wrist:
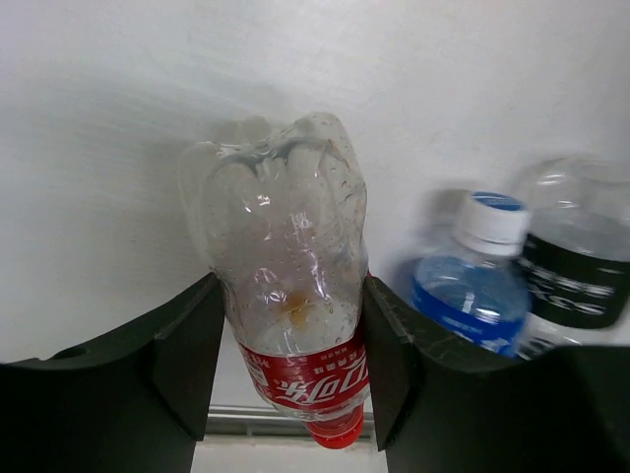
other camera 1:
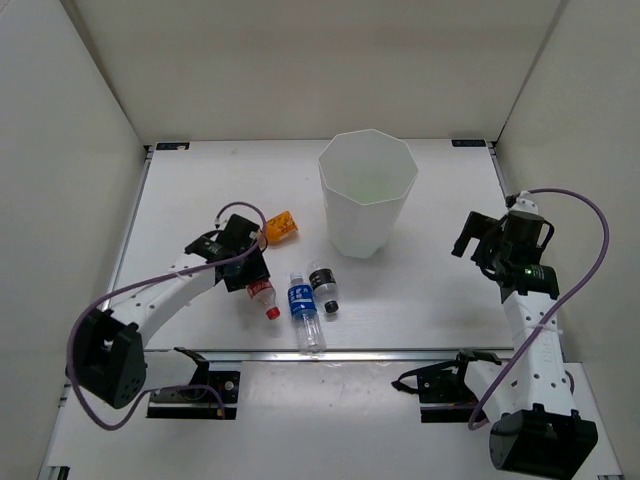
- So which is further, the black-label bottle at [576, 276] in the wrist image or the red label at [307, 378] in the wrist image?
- The black-label bottle
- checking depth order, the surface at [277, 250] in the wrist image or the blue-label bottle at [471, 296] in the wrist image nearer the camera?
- The surface at [277, 250] in the wrist image
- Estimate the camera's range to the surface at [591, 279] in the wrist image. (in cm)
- 19.0 cm
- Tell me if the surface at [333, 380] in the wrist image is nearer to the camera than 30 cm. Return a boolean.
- True
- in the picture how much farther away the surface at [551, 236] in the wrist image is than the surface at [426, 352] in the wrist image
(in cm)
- 12.7 cm
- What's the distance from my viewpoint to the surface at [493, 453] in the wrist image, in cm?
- 5.1 cm
